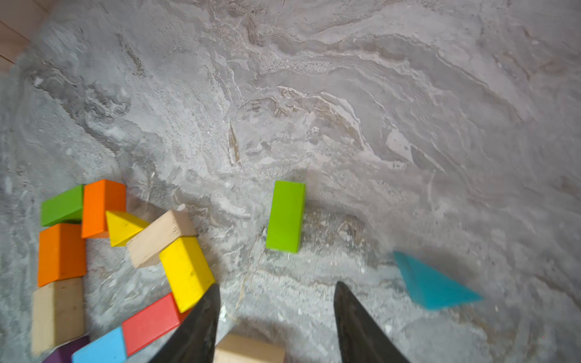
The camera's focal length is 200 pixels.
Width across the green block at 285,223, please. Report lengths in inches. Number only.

1.2

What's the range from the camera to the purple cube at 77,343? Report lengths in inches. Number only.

8.5

